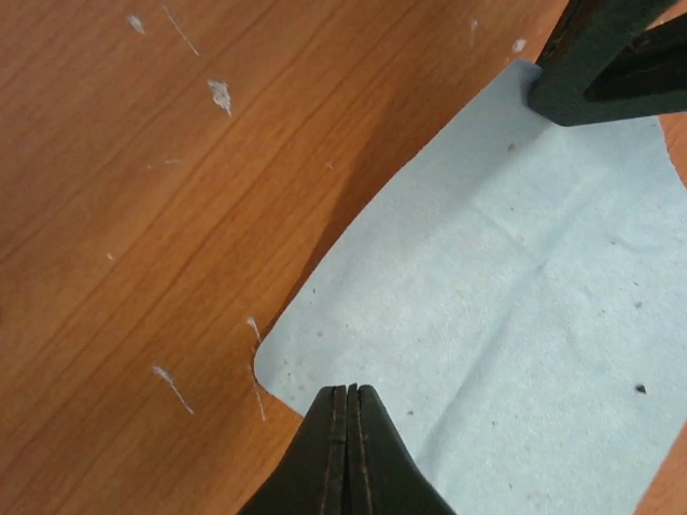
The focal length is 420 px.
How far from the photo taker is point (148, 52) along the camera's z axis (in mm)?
142

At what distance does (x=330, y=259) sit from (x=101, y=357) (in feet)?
0.258

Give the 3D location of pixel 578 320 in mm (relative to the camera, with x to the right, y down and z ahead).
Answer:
(81, 22, 144)

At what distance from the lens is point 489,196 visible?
140mm

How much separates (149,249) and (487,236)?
11.2cm

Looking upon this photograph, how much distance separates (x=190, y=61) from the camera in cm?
14.3

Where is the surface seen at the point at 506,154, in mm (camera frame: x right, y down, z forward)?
(53, -33, 137)

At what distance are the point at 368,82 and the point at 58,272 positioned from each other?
0.121 m

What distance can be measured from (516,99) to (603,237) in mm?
62

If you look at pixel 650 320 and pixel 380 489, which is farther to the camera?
pixel 650 320

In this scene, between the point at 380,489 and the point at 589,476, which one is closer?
the point at 380,489

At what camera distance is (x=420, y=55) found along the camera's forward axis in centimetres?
15.1

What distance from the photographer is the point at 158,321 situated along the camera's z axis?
134 millimetres

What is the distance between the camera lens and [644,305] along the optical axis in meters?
0.148

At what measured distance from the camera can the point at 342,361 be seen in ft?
0.449

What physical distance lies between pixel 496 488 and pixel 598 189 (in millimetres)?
108

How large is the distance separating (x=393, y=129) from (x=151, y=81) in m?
0.084

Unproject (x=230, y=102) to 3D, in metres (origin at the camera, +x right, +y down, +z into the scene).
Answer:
(-0.038, -0.053, 0.143)

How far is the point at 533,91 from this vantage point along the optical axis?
11.3 centimetres

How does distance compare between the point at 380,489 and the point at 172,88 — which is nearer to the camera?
the point at 380,489

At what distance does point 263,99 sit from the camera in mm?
144
